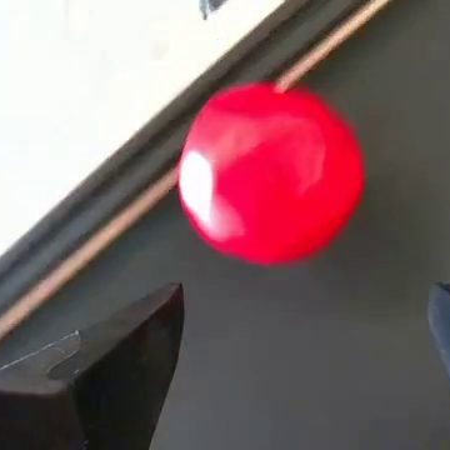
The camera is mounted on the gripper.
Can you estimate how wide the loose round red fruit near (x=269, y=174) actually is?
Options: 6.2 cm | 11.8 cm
6.2 cm

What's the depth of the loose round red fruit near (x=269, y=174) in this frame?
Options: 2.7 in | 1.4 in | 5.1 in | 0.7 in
5.1 in

